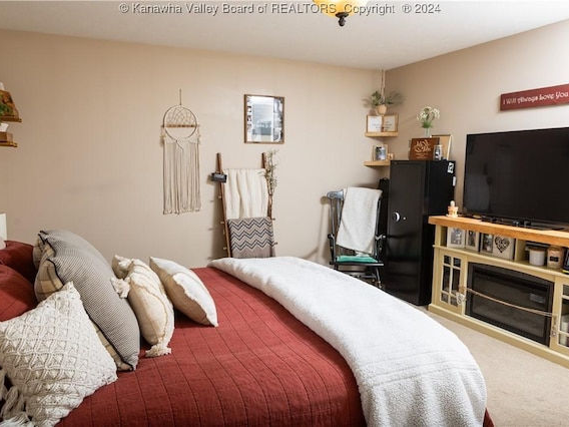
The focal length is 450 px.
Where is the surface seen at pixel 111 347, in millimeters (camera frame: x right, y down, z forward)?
(-611, 473, 1595)

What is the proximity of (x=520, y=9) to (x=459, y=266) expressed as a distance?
2042 millimetres

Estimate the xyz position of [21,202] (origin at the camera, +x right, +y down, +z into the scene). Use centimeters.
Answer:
(-229, -9, 392)

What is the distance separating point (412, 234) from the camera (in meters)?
4.36

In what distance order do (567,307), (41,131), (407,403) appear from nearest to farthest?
(407,403)
(567,307)
(41,131)

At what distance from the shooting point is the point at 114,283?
1850 millimetres

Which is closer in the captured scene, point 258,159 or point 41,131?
point 41,131

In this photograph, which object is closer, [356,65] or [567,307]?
[567,307]

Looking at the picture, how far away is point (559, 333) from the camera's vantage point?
10.3 feet

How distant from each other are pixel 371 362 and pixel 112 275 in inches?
45.5

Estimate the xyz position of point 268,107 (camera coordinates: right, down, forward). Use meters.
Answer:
(-0.17, -1.13, 4.82)

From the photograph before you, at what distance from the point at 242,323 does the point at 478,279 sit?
2473 millimetres

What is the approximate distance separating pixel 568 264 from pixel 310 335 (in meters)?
2.17

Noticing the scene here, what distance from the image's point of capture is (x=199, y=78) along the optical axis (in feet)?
14.7

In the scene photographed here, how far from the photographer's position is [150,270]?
218 cm

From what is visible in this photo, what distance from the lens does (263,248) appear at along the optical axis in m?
4.65

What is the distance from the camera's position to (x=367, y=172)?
5418 millimetres

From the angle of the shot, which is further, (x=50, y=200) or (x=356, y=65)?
(x=356, y=65)

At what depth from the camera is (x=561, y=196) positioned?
3.33 meters

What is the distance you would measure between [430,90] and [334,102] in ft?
3.39

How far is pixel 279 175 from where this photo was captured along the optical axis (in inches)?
194

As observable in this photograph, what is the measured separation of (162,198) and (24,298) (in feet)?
9.38

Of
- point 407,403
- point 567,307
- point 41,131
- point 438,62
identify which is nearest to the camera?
point 407,403
